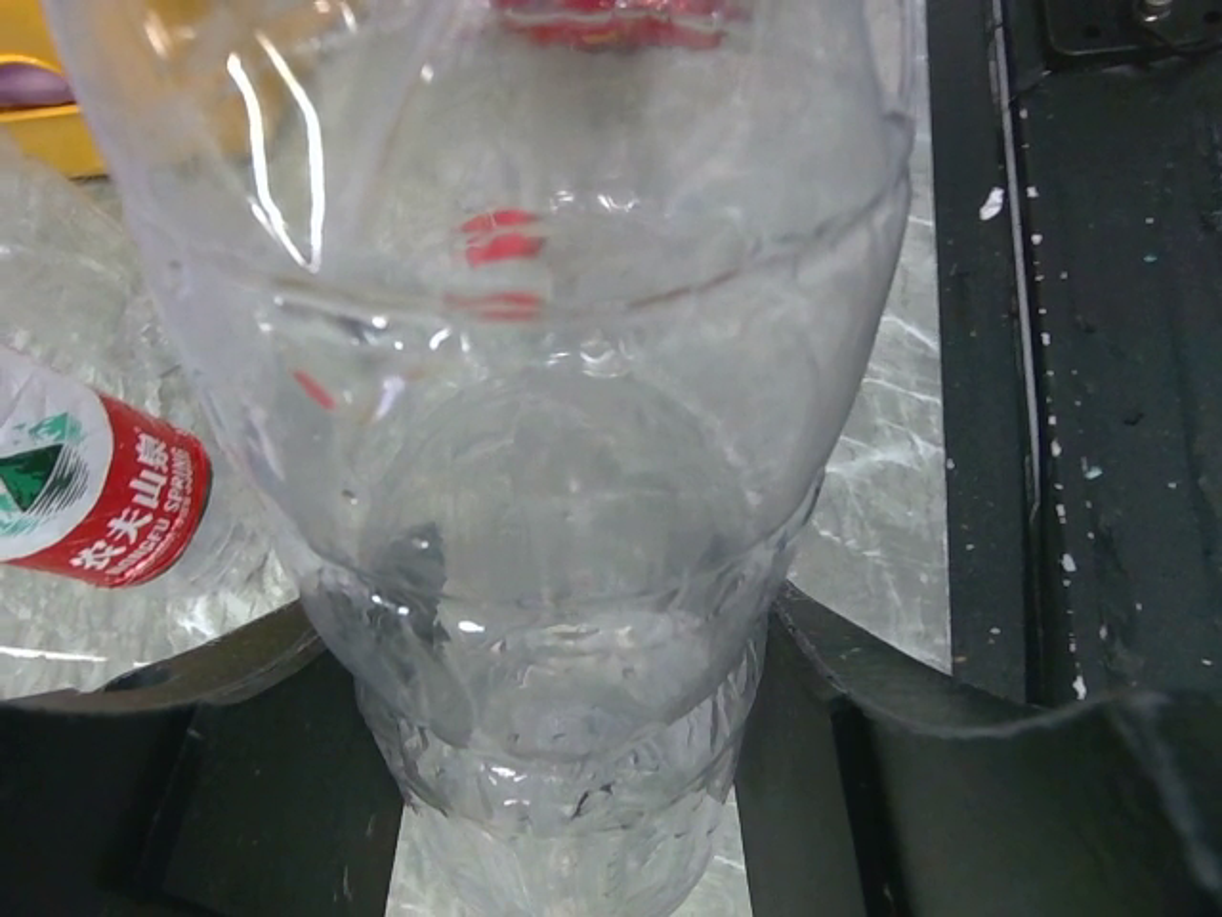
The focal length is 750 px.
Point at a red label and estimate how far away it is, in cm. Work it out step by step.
Position in the image: (138, 530)
Endpoints: (86, 580), (168, 424)
Apparent size = √((168 - 86)² + (580 - 424)²) = 176 px
True size ≈ 5.8 cm
Distance from the camera = focal length × true size / apparent size = 750 × 5.8 / 176 = 24.7 cm
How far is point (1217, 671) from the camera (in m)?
0.217
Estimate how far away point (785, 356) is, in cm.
26.1
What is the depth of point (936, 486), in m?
0.255
